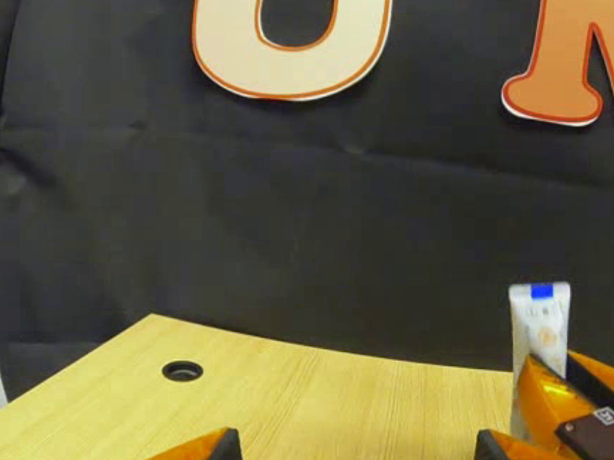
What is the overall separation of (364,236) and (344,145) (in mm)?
132

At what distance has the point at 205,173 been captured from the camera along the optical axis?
600mm

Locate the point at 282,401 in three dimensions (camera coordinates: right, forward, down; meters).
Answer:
(-0.034, 0.504, 0.229)

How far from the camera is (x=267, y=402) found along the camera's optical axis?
500 millimetres

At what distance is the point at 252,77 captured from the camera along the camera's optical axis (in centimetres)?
54.7

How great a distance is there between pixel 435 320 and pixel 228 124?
0.402m

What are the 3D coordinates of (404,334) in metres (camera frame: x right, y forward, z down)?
(0.131, 0.595, 0.162)

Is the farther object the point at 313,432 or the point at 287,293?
the point at 287,293

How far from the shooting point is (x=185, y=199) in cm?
61.7

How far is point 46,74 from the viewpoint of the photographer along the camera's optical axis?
537mm

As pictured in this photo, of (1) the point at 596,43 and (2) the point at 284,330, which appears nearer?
(1) the point at 596,43

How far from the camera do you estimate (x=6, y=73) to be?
0.497 metres

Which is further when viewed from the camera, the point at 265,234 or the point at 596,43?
the point at 265,234

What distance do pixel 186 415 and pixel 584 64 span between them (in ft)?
2.115

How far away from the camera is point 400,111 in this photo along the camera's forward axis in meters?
0.512

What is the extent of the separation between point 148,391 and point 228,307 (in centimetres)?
19.8

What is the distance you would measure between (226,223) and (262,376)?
9.30 inches

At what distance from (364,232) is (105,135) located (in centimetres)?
40.2

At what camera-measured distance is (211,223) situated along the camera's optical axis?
0.619 meters

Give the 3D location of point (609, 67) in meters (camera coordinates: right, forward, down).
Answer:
(0.343, 0.410, -0.220)

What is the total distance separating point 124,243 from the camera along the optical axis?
0.649 meters
